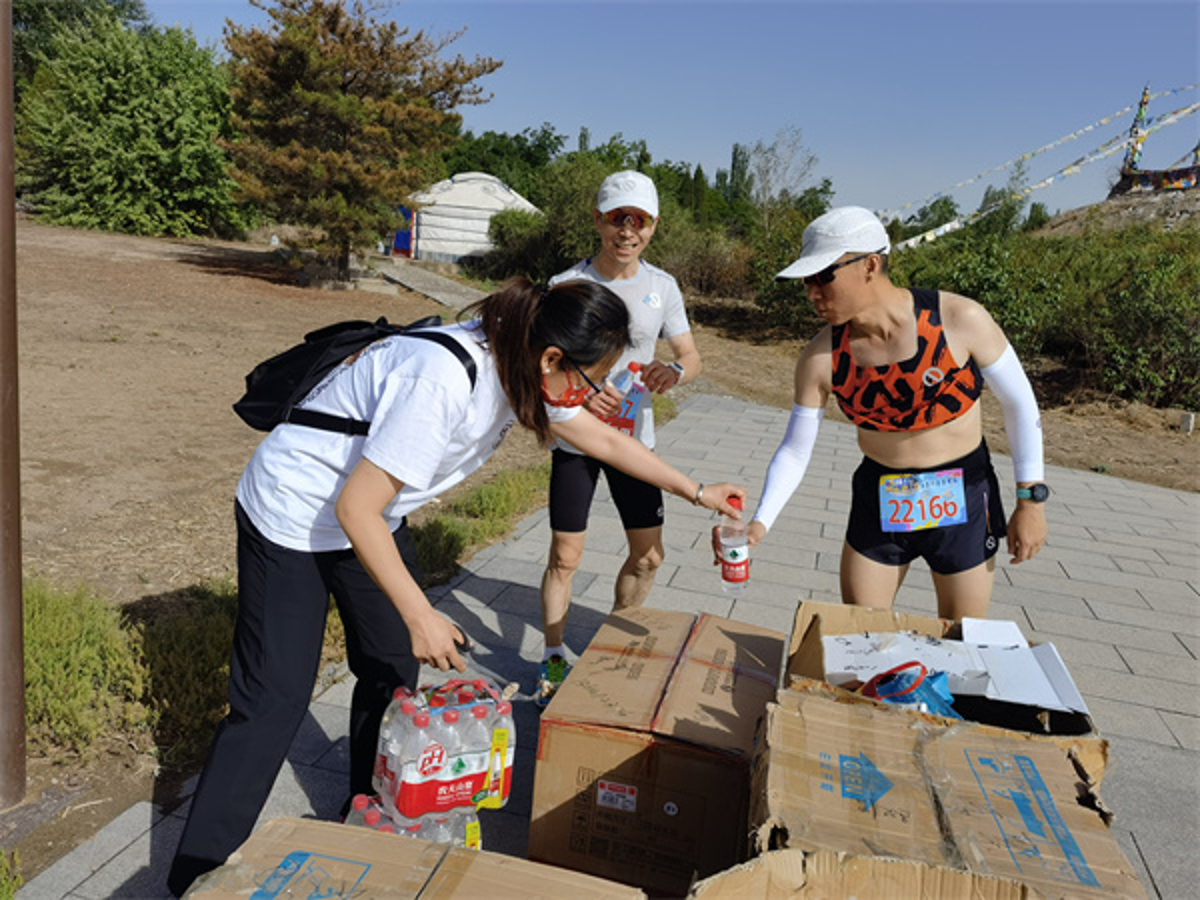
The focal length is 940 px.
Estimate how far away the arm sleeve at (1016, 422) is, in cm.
199.5
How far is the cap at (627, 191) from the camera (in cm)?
271.0
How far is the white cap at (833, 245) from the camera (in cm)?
196.0
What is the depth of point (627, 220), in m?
2.674
